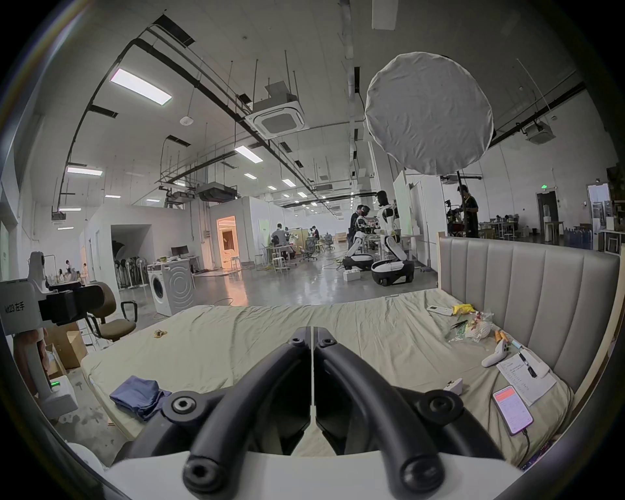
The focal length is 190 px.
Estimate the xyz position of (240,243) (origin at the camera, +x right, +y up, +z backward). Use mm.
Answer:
(-3069, 278, -7477)

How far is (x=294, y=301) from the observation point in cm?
286.0

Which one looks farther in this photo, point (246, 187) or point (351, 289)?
point (246, 187)

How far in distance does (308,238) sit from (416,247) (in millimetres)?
4094

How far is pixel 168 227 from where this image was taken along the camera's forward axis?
6222 mm

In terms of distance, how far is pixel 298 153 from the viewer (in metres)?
7.92

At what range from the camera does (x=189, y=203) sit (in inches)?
287.08

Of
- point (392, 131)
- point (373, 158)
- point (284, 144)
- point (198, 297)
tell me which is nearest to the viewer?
point (392, 131)

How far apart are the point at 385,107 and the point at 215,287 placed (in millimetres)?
4891

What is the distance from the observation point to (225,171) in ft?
24.17

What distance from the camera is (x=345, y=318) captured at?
36.90 inches

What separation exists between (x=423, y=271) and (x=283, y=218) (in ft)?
20.00

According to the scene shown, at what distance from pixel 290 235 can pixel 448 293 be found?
6.55 metres

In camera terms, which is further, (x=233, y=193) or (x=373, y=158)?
(x=233, y=193)

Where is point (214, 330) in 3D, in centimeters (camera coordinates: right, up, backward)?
(-56.0, -46.0, -89.3)

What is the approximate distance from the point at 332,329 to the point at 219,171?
8.53 meters

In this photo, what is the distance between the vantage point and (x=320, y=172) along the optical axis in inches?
347.27

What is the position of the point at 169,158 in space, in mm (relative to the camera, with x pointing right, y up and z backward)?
(-6220, 3959, -5743)

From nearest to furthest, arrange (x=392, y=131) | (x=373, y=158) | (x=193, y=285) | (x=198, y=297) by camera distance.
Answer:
(x=392, y=131) → (x=193, y=285) → (x=198, y=297) → (x=373, y=158)

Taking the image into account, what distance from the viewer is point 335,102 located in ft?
15.37

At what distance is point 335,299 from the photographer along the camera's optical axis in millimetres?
2682

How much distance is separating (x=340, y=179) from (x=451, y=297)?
8227mm

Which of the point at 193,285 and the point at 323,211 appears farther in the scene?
the point at 323,211
